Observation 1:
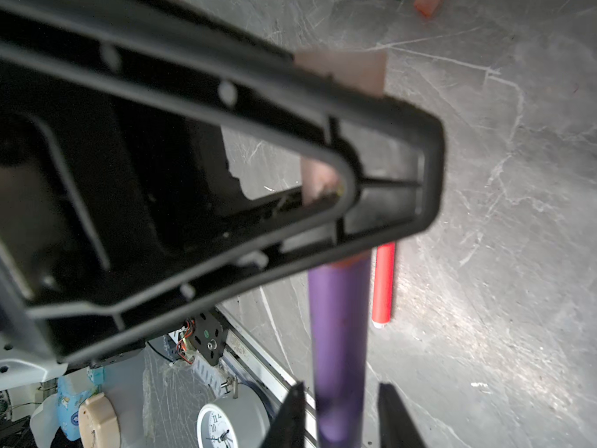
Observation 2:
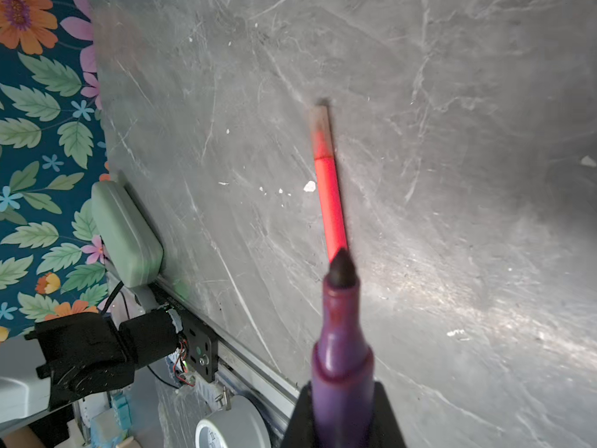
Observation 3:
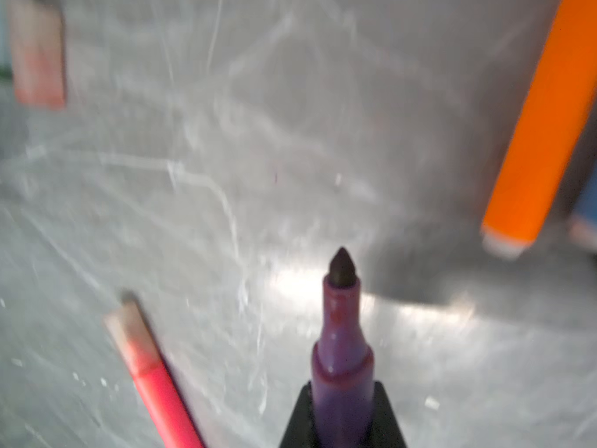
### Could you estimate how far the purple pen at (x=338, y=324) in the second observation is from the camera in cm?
Roughly 5.8 cm.

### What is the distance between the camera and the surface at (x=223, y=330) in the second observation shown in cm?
Roughly 38.6 cm.

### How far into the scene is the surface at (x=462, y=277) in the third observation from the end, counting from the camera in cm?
Roughly 20.7 cm.

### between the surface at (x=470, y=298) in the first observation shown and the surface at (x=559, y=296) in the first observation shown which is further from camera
The surface at (x=470, y=298) in the first observation shown.

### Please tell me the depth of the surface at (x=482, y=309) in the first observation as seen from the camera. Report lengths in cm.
Roughly 19.9 cm.

